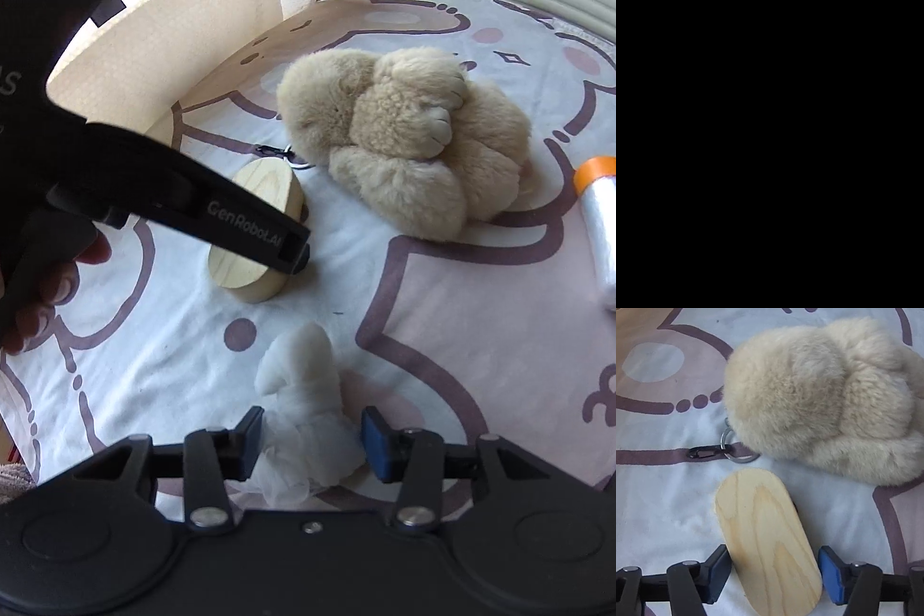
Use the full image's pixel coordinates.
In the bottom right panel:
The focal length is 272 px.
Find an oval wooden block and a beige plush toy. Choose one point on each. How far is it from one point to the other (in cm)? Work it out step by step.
Oval wooden block: pixel (767, 547), depth ≈ 14.0 cm
Beige plush toy: pixel (830, 412), depth ≈ 13.6 cm
Offset across the image ≈ 7.8 cm
Depth offset = 14.0 - 13.6 = 0.4 cm
Straight-line distance = √(offset across the image² + depth offset²) = √(7.8² + 0.4²) = 7.8 cm
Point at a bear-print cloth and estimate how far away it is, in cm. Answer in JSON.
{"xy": [630, 496], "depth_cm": 17.5}
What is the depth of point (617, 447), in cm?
18.5
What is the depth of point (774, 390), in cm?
12.5
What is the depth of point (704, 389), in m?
0.199
